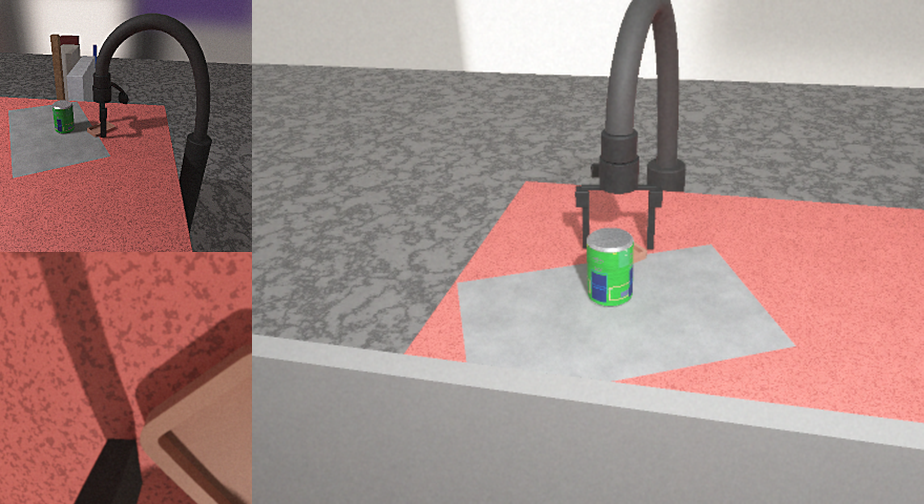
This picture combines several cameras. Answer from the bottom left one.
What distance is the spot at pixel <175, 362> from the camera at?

11.4 cm.

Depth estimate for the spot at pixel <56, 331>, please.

12.3 cm.

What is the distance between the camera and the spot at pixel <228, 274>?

9.8 cm.

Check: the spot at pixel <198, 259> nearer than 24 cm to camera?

Yes.

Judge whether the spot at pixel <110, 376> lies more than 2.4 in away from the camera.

Yes.

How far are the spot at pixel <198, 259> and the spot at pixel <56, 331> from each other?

6.3 cm.

